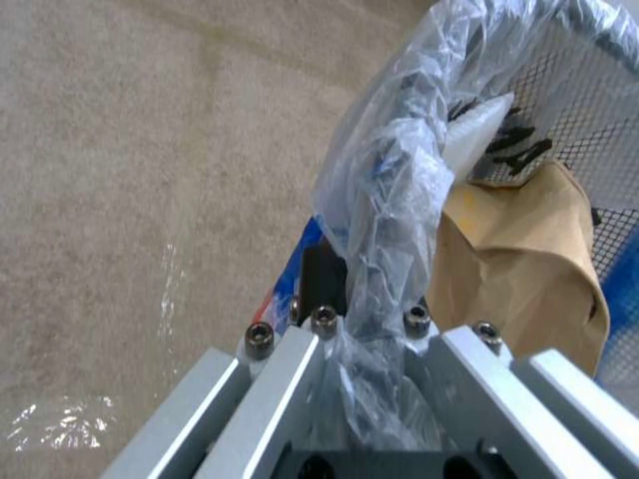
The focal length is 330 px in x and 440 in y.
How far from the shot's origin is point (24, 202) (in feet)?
1.452

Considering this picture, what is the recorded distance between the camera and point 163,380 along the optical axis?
41.0 cm

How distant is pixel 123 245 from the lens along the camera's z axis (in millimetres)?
465

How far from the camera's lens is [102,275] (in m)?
0.437

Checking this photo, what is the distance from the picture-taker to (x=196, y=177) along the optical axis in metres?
0.559

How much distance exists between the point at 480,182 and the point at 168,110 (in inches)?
22.89

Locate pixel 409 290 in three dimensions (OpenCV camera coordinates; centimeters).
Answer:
(2.7, 1.2, 9.9)

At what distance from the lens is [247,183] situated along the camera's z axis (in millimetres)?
593

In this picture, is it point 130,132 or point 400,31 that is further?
point 400,31

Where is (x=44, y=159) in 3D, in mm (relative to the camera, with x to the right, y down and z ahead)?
(-405, -86, 479)

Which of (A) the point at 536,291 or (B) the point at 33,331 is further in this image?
(B) the point at 33,331

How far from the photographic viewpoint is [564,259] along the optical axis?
129 millimetres

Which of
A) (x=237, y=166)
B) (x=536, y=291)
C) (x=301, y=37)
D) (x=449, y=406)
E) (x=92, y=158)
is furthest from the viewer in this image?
(x=301, y=37)

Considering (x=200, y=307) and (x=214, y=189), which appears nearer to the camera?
(x=200, y=307)

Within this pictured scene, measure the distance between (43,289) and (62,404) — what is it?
0.116 metres

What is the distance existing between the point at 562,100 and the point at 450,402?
0.138 m

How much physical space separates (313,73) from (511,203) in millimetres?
724

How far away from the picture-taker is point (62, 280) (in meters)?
0.418

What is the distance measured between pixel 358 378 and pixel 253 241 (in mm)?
473

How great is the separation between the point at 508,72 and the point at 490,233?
54mm

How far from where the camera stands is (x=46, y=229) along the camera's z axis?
0.438 m

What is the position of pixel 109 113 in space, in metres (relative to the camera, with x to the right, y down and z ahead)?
(-0.356, -0.158, 0.552)

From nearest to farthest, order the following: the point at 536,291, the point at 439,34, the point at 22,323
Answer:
the point at 439,34, the point at 536,291, the point at 22,323
